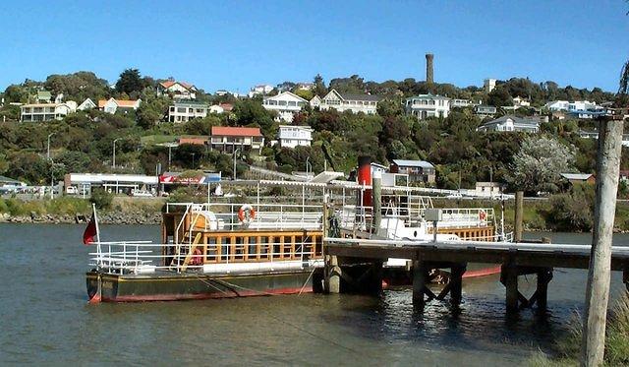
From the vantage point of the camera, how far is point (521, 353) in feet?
82.5

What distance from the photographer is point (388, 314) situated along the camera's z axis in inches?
1256

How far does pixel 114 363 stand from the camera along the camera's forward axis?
79.1 ft

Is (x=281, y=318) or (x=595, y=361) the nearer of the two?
(x=595, y=361)

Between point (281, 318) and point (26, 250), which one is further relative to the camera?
point (26, 250)

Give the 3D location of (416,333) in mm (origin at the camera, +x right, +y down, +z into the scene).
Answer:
(3403, 4998, 28484)

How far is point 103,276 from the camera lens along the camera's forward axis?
3206 cm

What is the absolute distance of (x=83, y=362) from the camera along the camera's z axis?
79.5ft

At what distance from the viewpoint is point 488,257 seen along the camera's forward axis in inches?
1227

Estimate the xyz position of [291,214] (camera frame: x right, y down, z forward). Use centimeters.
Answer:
(-104, 141, 3822)

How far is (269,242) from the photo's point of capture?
35.8 meters

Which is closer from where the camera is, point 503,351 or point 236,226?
point 503,351

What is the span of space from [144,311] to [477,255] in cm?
1229

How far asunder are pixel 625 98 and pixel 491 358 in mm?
11951

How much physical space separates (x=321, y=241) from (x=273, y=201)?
136 ft

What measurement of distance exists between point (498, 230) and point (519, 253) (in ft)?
78.1

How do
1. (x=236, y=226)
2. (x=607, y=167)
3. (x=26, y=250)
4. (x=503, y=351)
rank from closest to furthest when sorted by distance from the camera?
(x=607, y=167)
(x=503, y=351)
(x=236, y=226)
(x=26, y=250)

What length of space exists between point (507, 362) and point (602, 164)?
30.4 feet

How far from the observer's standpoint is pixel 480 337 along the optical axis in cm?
2772

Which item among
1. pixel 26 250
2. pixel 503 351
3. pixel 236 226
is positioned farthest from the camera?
pixel 26 250

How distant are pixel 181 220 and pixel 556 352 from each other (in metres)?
16.6

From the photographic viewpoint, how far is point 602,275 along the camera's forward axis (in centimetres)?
1652

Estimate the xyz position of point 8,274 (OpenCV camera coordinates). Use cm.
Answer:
(-1543, 456, 4291)
